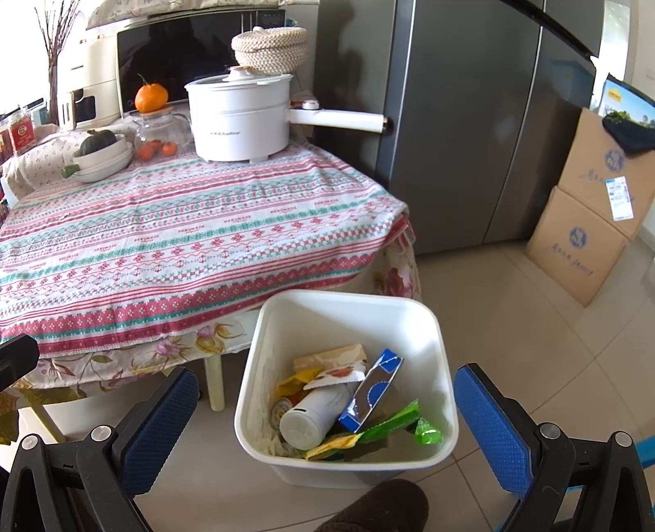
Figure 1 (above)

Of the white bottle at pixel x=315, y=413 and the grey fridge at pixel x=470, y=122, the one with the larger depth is the grey fridge.
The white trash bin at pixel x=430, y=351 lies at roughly 322 mm from the camera.
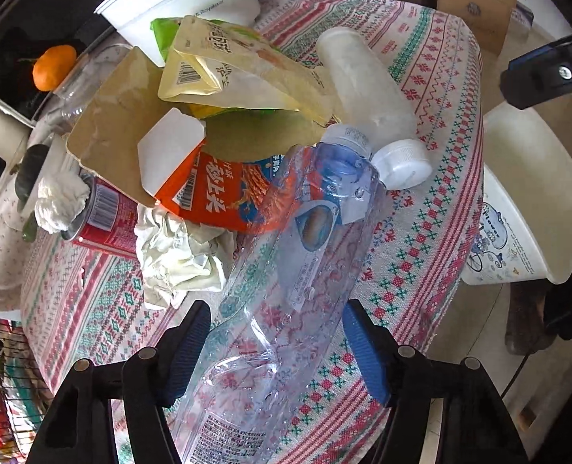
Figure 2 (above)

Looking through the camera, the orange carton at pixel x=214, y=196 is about 143 mm away.
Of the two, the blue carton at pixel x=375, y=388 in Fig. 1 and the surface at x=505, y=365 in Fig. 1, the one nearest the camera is the blue carton at pixel x=375, y=388 in Fig. 1.
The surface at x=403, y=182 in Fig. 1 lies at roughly 598 mm from the camera.
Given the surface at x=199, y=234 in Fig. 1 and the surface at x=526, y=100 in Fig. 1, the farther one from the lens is the surface at x=526, y=100 in Fig. 1.
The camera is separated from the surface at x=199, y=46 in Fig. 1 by 496 mm.
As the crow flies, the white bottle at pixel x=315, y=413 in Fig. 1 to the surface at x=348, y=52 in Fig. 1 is 797 mm.
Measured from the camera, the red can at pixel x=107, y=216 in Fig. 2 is 123 mm away.
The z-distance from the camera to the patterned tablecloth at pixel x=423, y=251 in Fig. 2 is 132 mm.
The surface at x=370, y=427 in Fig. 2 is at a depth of 109 mm.
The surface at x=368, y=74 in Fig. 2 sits 140 mm from the camera.
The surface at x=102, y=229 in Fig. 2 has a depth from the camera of 121 mm.
